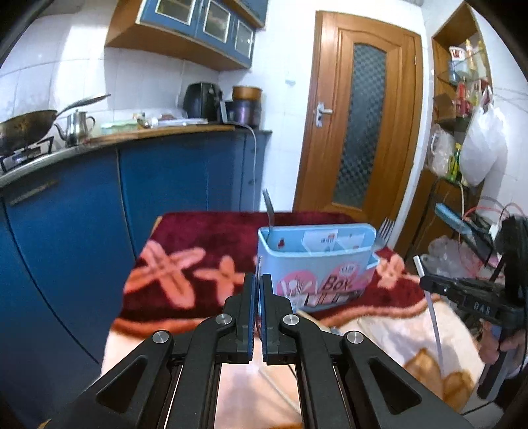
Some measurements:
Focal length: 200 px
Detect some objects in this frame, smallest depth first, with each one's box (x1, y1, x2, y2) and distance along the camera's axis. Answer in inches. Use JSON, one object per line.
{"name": "light blue plastic box", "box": [258, 224, 380, 312], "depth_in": 9.5}
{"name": "blue kitchen cabinet", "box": [119, 133, 217, 256], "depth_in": 25.6}
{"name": "black air fryer", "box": [183, 82, 222, 122], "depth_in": 38.1}
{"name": "blue kitchen cabinet", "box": [204, 132, 245, 211], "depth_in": 40.4}
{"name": "brown wooden door", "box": [294, 12, 422, 226], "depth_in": 44.4}
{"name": "blue kitchen cabinet", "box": [240, 133, 268, 212], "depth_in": 55.7}

